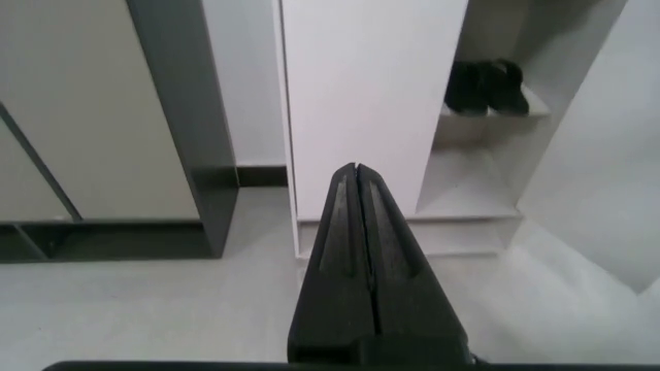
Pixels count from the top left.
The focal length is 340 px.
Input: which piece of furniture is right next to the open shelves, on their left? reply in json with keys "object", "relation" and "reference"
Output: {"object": "white door panel", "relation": "next to", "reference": "open shelves"}
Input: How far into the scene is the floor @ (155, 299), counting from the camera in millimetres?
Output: 614 mm
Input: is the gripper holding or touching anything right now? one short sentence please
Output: no, the black gripper doesn't seem to be holding or touching anything.
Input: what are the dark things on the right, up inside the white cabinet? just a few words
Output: a pair of dark shoes
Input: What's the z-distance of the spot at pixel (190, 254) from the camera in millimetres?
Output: 664 mm
